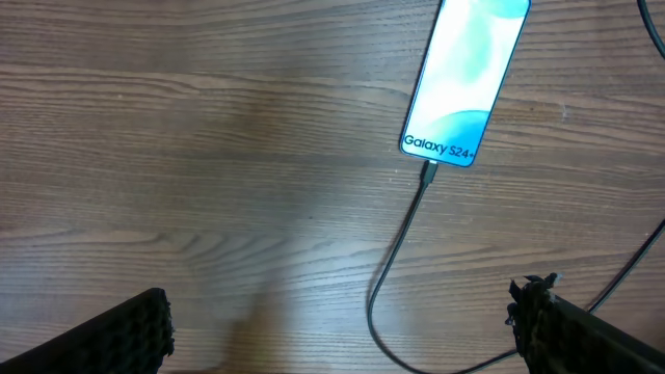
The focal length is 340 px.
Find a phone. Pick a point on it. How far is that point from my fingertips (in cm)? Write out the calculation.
Where the fingertips would meet: at (329, 307), depth ~ 9.5 cm
Phone: at (479, 25), depth ~ 29.3 cm
Ahead = object depth - fingertip depth = 29.3 - 9.5 = 19.8 cm
Right of the fingertips ~ 12.9 cm
Down from the fingertips ~ -17.6 cm
Total distance = sqrt(ahead**2 + right**2 + down**2) = sqrt(19.8**2 + 12.9**2 + (-17.6)**2) = 29.5 cm
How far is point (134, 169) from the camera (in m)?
0.336
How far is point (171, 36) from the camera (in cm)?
30.0
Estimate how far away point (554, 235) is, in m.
0.365
